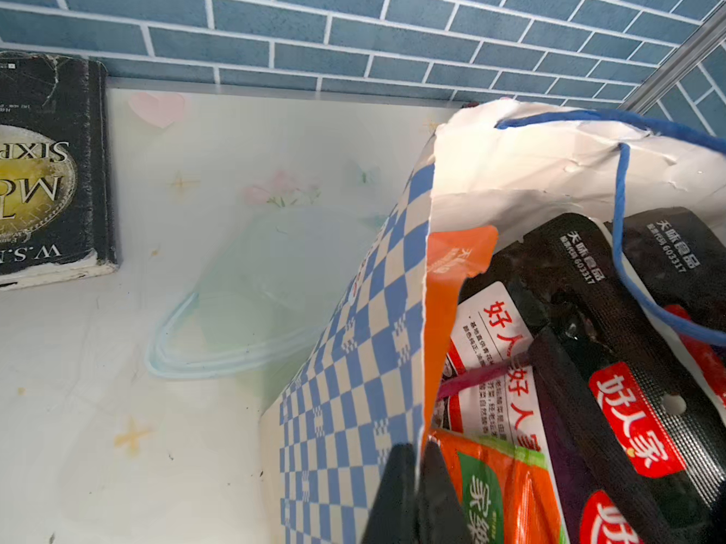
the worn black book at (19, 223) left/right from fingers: Left: 0.312 metres
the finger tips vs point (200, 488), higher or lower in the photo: Higher
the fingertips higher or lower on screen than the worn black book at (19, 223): Lower
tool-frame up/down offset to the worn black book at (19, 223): Down: 0.029 metres
